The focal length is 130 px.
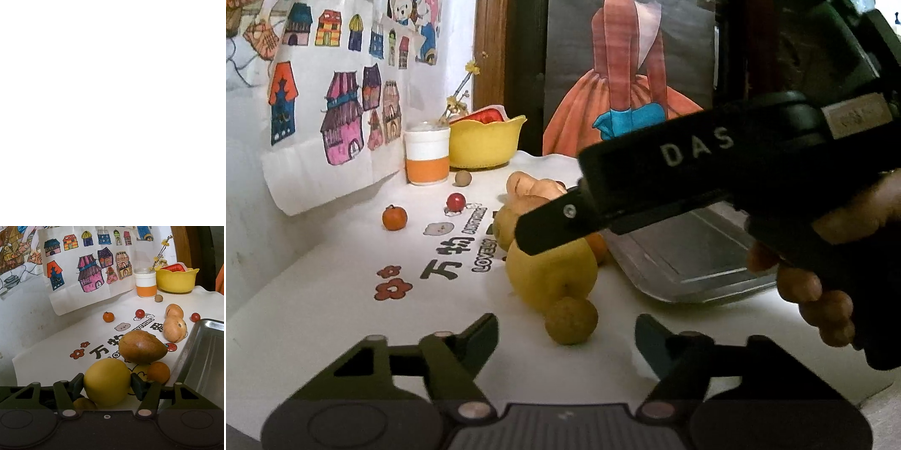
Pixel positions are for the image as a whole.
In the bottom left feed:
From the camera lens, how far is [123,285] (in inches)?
16.98

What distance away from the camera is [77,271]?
1.044 ft

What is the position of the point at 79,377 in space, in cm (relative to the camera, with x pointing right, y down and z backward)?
(-3.1, 3.8, -11.8)

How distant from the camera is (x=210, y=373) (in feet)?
0.489

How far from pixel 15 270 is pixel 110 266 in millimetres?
279

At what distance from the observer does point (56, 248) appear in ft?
0.843

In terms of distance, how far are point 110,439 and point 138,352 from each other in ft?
0.481

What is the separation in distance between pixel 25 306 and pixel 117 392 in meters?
0.307

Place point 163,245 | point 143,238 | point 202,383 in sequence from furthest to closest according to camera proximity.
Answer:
point 163,245
point 143,238
point 202,383

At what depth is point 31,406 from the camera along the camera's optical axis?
0.167ft

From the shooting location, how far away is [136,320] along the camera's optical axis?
0.325 metres

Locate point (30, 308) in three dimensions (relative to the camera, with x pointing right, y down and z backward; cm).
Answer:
(-21.0, -7.9, -28.2)

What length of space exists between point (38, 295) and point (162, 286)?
17.26 inches

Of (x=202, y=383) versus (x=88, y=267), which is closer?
(x=202, y=383)

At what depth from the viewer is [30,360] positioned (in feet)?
0.863

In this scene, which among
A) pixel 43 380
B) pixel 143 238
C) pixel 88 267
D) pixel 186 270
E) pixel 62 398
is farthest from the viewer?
pixel 143 238

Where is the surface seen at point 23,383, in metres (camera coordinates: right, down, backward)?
(-0.180, 0.090, -0.206)

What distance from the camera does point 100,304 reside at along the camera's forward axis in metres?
0.405

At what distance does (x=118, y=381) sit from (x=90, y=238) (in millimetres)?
381

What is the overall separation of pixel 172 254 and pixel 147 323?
1.615ft

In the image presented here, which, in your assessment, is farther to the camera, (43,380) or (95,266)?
(95,266)

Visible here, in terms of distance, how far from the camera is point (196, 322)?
0.837 feet
